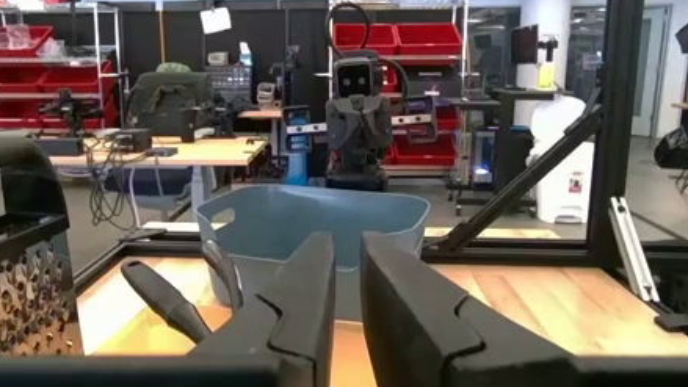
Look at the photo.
Q: Please give distance of the spot at pixel (607,350) from the spot at pixel (602,281). (in centimeters) Answer in JSON.
A: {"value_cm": 19.8}
Q: Camera distance of the spot at pixel (602,281) in centimeters? Answer in JSON.
A: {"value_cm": 72.5}
Q: Can you see whether the spot at pixel (115,317) or the spot at pixel (58,339) is farther from the camera? Answer in JSON.
A: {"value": "spot at pixel (115,317)"}
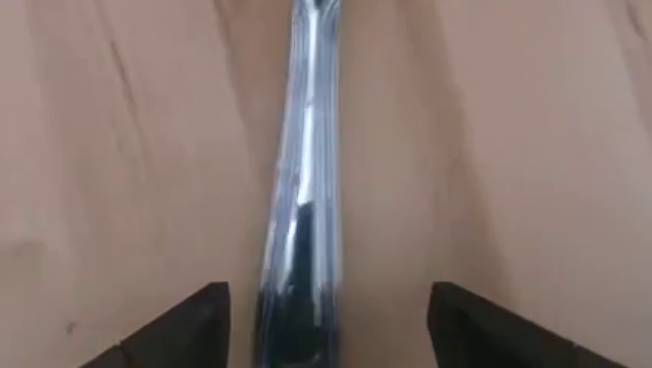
Q: Please give distance of the spot at pixel (424,121) from the spot at pixel (20,88). (in centimeters) Answer in JSON.
A: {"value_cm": 10.0}
Q: Camera distance of the spot at pixel (59,62) in centimeters? Answer in JSON.
A: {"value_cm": 12.2}
